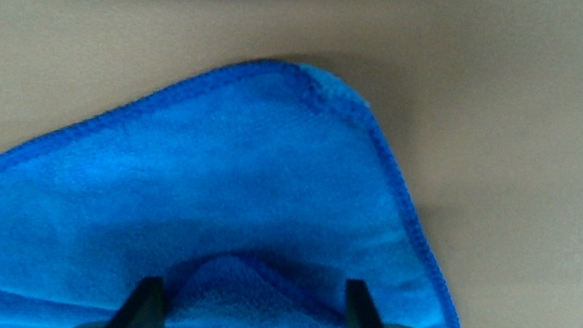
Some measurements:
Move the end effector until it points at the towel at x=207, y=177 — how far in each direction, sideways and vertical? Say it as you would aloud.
Left by one centimetre, up by five centimetres
